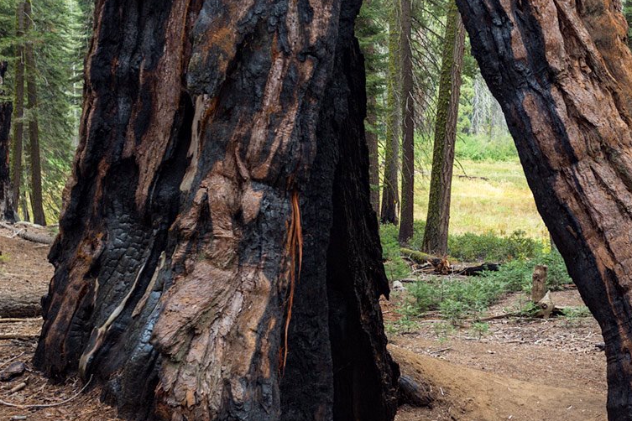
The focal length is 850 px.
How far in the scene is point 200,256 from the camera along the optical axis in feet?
14.2

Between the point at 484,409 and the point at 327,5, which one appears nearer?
the point at 327,5

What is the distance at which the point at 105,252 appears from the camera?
16.1 feet

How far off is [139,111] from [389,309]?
24.3 ft

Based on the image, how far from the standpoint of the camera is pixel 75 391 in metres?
4.61

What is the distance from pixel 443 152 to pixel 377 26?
258 cm

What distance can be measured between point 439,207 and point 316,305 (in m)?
11.2

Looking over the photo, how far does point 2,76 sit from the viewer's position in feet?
58.6

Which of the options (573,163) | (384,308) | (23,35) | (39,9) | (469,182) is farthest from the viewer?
(469,182)

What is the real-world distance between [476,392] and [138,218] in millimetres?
3660

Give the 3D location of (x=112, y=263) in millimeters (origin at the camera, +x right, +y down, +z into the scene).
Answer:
(-1085, 284, 4861)

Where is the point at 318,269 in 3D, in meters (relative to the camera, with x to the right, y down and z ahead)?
(0.02, 0.34, 4.96)

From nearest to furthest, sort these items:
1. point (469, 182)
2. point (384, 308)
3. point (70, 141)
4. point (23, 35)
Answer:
point (384, 308) < point (23, 35) < point (70, 141) < point (469, 182)

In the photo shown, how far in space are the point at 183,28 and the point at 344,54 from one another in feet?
3.47

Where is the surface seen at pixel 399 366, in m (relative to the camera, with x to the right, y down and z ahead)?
(0.68, 1.26, 6.93)

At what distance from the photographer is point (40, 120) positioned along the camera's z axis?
908 inches

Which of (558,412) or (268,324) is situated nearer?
(268,324)

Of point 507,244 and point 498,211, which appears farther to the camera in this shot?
point 498,211

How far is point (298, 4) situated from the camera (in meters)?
4.44

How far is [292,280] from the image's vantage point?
181 inches

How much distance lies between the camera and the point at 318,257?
493 cm

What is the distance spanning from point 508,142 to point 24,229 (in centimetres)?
3665

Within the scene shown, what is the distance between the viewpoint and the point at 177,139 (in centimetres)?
469
